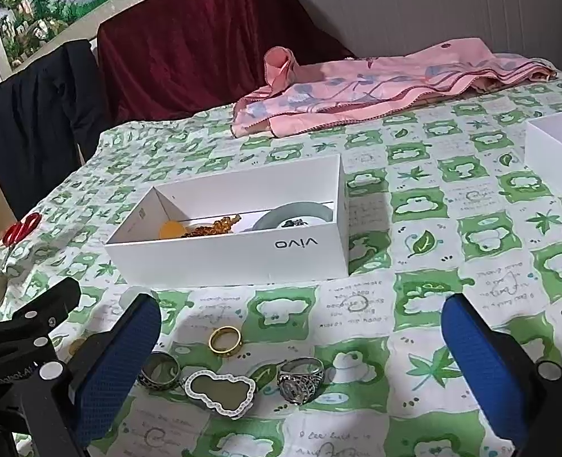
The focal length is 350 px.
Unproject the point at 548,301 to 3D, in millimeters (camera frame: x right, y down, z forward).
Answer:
(151, 45, 151)

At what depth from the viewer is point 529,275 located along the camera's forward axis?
0.170 meters

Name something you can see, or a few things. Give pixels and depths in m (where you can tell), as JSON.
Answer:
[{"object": "gourd pendant", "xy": [220, 391], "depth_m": 0.173}, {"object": "gold ring", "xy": [226, 341]}, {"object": "silver ring", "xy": [300, 379]}]

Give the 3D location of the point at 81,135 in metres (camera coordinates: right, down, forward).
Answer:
(-0.571, -0.252, 0.843)

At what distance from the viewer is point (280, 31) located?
62.2 cm

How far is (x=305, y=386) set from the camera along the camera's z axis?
6.49 inches

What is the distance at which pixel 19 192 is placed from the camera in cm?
84.7

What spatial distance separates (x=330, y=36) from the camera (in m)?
0.729

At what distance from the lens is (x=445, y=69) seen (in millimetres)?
471

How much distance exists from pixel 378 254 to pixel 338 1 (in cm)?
71.5

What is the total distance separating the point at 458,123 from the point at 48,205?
0.651 metres

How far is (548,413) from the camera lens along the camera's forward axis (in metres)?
0.048

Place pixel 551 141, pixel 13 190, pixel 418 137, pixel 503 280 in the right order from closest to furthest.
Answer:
pixel 503 280 < pixel 551 141 < pixel 418 137 < pixel 13 190

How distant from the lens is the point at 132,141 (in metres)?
0.691

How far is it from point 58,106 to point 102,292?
81.6cm

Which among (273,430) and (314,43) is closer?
(273,430)

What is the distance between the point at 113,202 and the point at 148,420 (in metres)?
0.343

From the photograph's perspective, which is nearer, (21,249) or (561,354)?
(561,354)
